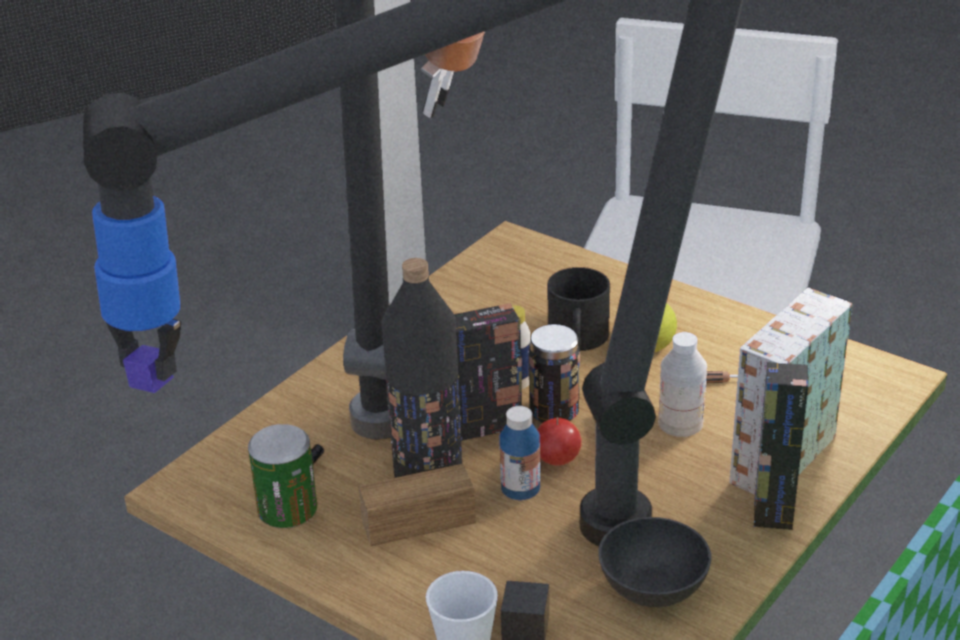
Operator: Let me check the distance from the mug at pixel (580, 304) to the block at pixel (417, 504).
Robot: Approximately 1.4 ft.
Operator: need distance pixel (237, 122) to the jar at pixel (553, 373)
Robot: Approximately 2.2 ft.
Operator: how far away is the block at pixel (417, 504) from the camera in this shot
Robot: Approximately 6.0 ft.
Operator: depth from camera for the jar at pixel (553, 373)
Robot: Approximately 6.4 ft.
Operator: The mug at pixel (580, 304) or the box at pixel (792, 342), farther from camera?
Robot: The mug.
